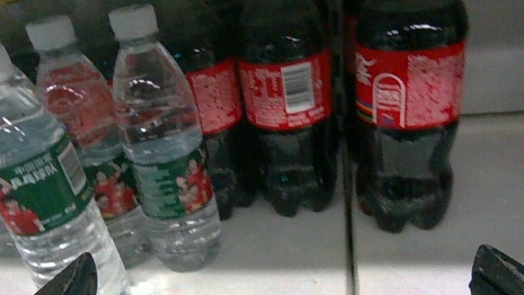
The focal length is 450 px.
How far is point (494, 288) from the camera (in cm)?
9.1
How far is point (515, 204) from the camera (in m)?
0.398
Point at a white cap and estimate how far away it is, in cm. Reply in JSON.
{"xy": [135, 20], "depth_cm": 30.9}
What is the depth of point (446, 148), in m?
0.352
